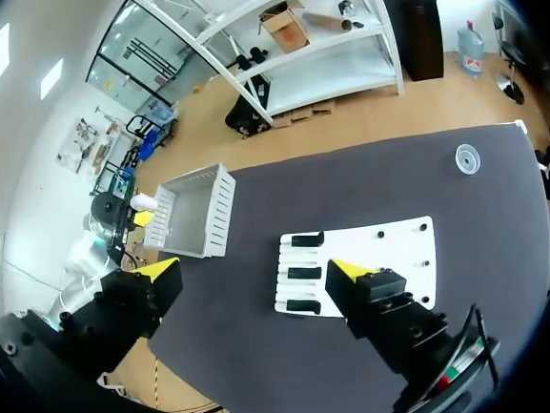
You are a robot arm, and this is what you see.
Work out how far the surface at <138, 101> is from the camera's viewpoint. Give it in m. 3.12 m
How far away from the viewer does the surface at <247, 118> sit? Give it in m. 1.64 m
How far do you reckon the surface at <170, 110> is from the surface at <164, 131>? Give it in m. 0.42 m
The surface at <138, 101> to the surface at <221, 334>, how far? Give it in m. 4.61 m
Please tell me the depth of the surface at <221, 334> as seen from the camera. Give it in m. 0.40 m
